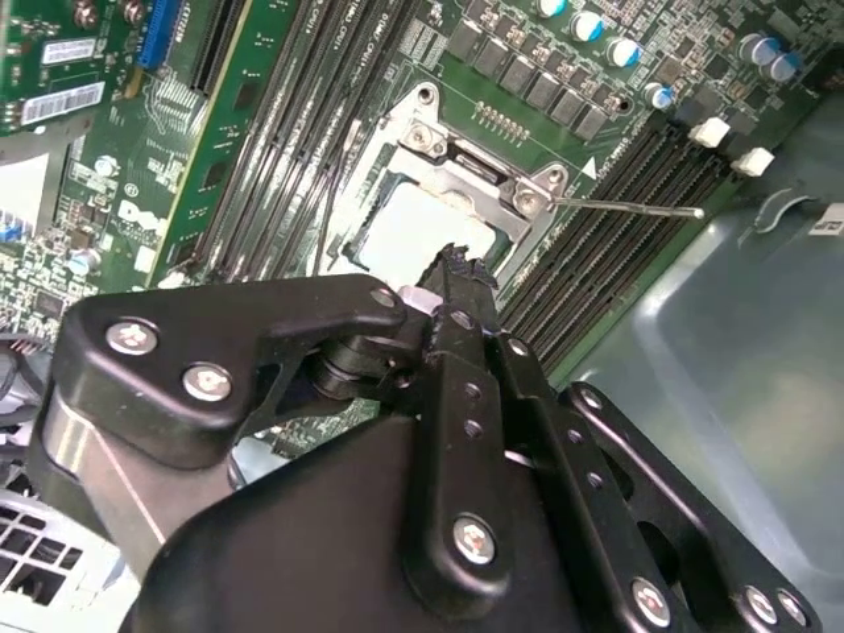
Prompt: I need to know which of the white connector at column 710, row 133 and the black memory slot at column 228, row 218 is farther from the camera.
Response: The black memory slot.

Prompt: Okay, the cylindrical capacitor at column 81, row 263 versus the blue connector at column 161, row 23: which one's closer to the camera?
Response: The blue connector.

